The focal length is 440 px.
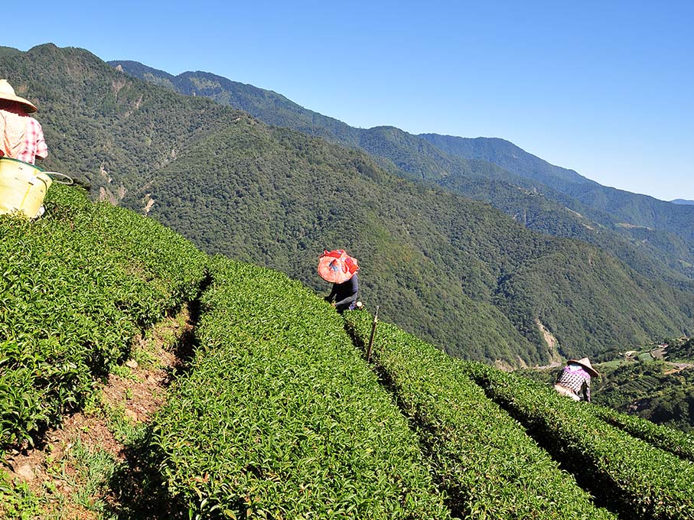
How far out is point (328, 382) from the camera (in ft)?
19.2

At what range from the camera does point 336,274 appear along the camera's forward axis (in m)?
11.8

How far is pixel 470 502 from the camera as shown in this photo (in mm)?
5484

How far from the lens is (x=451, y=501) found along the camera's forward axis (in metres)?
5.79

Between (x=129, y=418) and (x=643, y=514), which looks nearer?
(x=129, y=418)

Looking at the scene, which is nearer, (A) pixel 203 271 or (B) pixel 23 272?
(B) pixel 23 272

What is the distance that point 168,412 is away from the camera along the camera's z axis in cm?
407

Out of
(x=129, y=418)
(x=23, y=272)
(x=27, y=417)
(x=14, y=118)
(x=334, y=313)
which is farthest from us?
(x=334, y=313)

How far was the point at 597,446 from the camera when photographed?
8.42 metres

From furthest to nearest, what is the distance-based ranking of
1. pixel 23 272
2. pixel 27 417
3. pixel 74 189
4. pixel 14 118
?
pixel 74 189 > pixel 14 118 > pixel 23 272 > pixel 27 417

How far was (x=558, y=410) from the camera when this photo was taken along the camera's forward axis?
983cm

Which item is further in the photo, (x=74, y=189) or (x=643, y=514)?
(x=74, y=189)

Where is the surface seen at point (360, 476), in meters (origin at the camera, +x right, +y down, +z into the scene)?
(0.13, 2.02, 4.13)

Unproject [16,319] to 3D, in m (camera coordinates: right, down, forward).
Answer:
(-2.70, 0.49, 3.62)

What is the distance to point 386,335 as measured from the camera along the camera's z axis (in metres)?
11.4

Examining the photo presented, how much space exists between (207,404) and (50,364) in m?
1.33

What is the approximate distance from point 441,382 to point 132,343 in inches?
232

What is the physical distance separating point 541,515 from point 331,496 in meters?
3.10

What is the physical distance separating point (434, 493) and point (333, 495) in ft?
8.71

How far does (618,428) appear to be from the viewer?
11.1 meters

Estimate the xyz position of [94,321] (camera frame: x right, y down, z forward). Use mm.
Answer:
(-2537, 621, 4456)

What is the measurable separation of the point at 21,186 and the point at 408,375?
711 cm

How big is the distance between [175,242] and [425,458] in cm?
728
